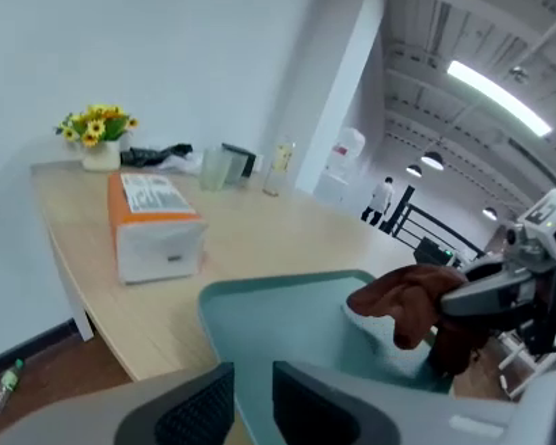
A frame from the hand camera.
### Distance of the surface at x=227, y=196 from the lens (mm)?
The estimated depth of the surface at x=227, y=196 from the camera is 555mm.

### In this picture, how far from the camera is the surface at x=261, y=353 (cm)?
The surface at x=261, y=353 appears at a camera distance of 16.5cm.

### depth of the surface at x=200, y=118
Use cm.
The estimated depth of the surface at x=200, y=118 from the camera is 82.8cm.

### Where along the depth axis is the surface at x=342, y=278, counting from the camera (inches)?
Seen from the camera, the surface at x=342, y=278 lies at a depth of 14.2in.

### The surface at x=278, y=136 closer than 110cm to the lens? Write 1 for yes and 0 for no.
0

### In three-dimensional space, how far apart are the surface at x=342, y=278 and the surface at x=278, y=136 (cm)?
A string stretched from the surface at x=342, y=278 to the surface at x=278, y=136 would measure 130.1cm.

